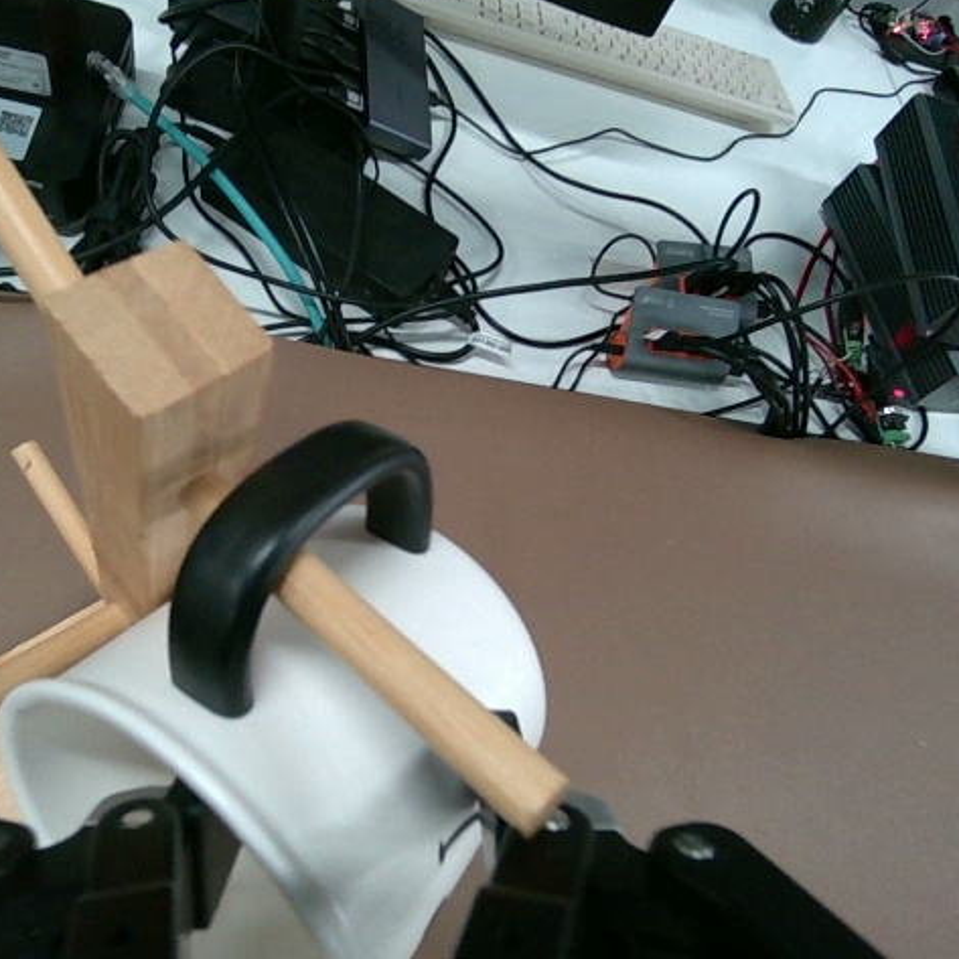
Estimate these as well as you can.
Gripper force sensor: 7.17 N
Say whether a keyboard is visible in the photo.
Yes, it is
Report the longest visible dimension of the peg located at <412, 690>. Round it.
Based on the photo, the length of the peg located at <412, 690> is estimated at 5 centimeters.
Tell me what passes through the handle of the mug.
A wooden peg passes through the mug's handle.
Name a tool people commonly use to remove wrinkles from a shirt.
A clothes iron
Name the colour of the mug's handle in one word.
Black
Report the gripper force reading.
The gripper force reading is 7.17 N.
